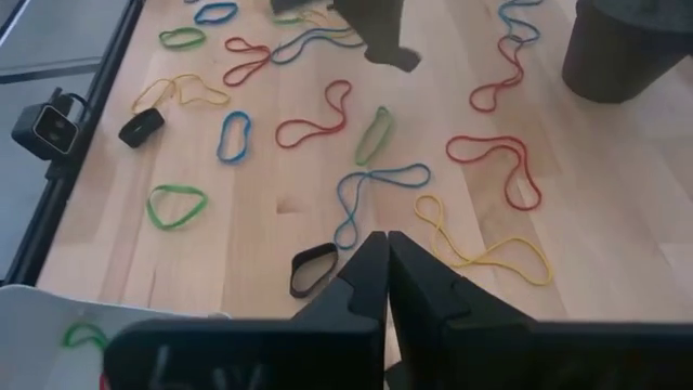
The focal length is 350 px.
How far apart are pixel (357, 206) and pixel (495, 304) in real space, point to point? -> 0.280 m
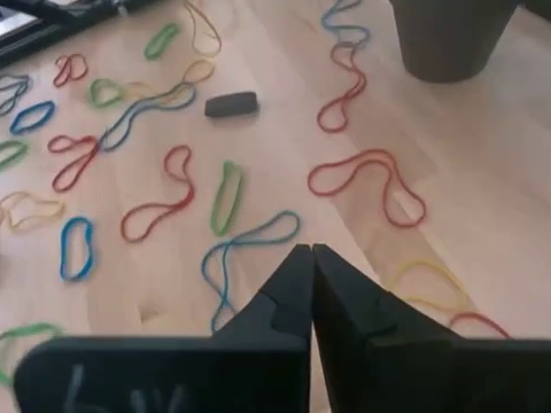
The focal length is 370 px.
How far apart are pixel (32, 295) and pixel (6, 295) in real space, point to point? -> 0.032 m
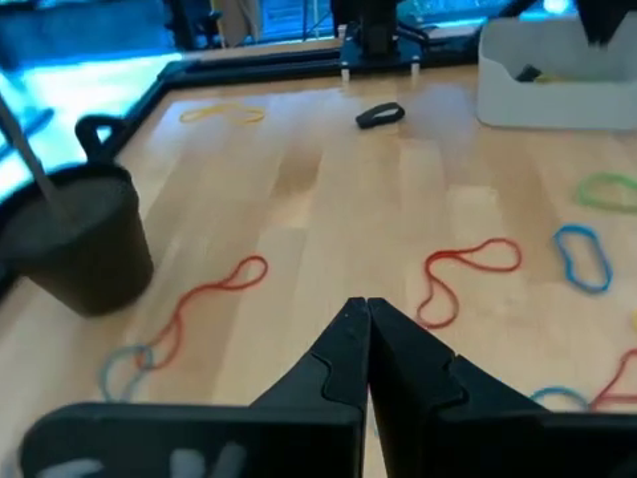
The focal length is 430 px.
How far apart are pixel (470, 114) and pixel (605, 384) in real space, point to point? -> 0.369 m
